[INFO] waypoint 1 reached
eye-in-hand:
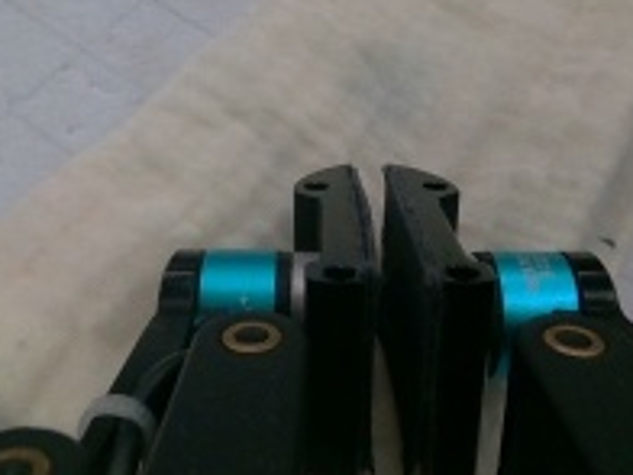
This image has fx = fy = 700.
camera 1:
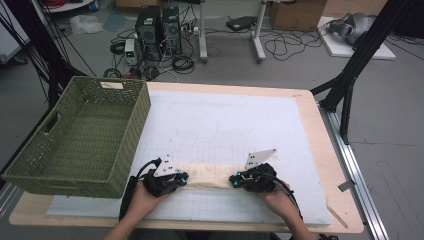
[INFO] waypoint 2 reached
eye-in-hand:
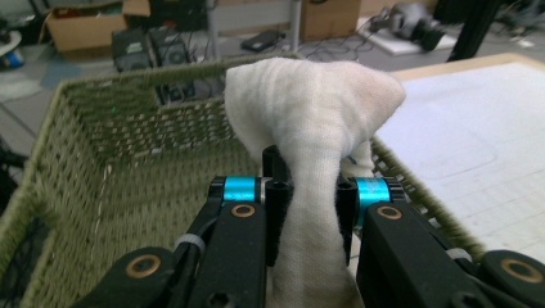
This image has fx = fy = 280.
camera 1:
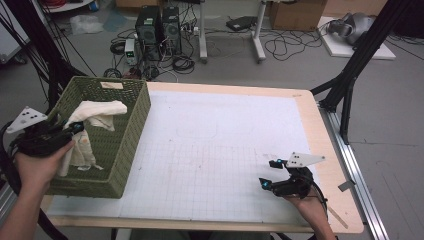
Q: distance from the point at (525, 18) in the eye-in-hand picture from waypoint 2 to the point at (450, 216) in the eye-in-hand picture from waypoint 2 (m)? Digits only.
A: 3.789
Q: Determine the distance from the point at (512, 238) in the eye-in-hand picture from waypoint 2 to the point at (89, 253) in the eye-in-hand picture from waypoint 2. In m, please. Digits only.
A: 0.425
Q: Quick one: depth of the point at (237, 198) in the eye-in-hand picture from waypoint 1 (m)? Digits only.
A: 0.112
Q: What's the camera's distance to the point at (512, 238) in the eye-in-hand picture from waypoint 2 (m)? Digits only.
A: 0.289
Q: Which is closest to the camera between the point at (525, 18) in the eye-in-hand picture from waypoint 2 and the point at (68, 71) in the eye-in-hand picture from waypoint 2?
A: point at (68, 71) in the eye-in-hand picture from waypoint 2
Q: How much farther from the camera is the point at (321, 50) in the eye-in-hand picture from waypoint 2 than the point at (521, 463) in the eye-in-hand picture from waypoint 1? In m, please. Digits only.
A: 2.207
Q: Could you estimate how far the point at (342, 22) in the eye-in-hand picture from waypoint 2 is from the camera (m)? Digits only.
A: 2.409
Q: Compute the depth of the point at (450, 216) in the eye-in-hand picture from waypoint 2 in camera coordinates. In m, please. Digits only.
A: 0.163
